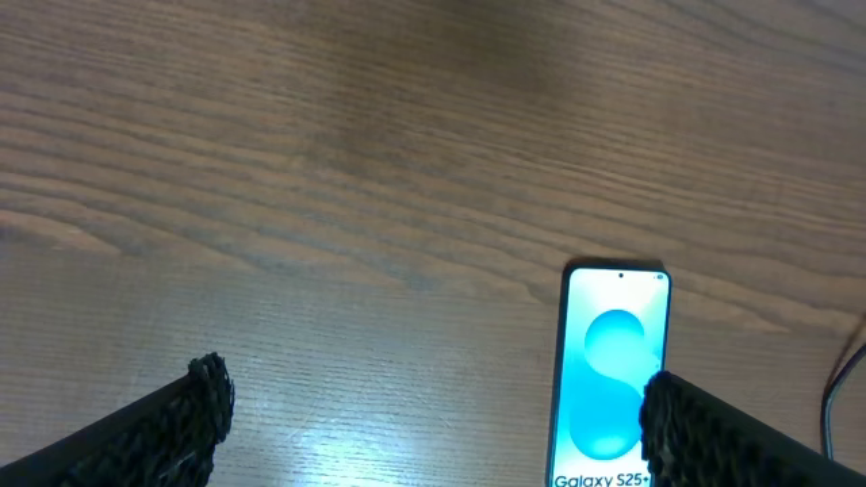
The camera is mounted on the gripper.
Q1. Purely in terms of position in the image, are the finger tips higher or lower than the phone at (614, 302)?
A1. lower

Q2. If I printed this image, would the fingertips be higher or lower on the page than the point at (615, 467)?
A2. higher

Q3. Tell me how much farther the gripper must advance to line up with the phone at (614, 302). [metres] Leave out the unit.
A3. 0.172

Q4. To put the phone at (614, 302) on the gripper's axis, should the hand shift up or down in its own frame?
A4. down

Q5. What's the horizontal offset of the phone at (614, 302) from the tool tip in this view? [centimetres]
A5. 11.8 to the right

